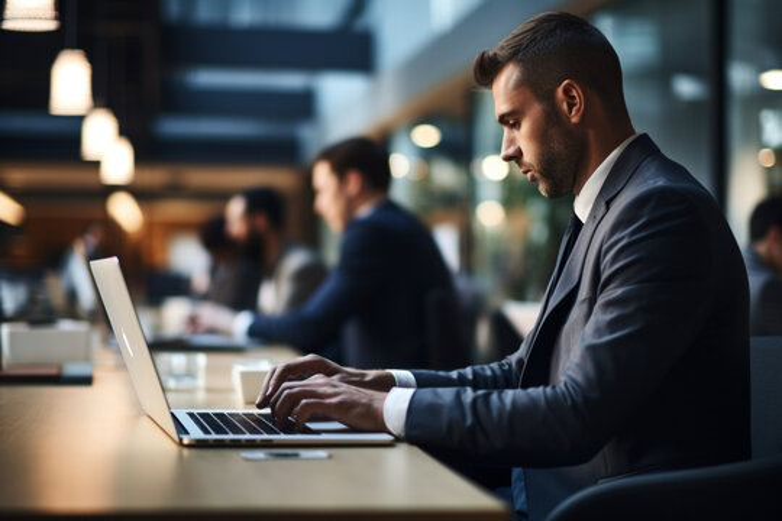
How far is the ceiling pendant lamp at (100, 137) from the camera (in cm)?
650.8
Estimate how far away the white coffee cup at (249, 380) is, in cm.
207.0
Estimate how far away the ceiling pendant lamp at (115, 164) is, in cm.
765.2
